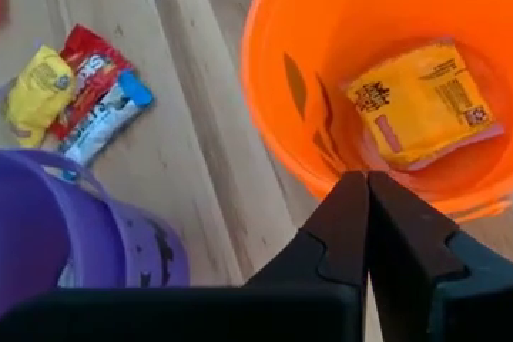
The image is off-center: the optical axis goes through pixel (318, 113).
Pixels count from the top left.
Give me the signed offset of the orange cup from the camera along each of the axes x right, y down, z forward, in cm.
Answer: 6.9, -4.5, 30.0
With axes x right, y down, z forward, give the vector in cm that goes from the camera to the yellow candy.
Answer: 5.8, -0.4, 28.2
